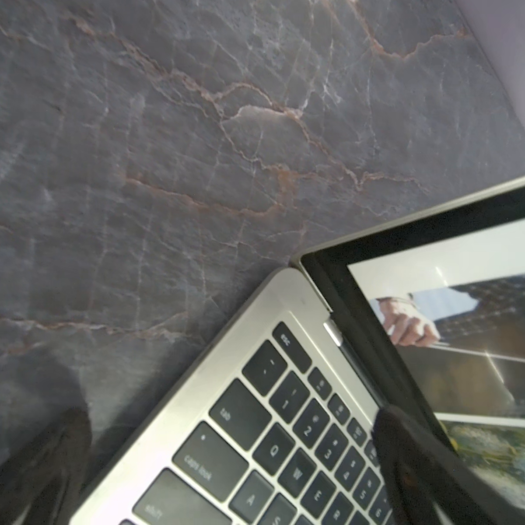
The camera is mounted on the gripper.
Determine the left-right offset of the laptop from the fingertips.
1.0 centimetres right
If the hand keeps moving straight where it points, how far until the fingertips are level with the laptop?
0.9 centimetres
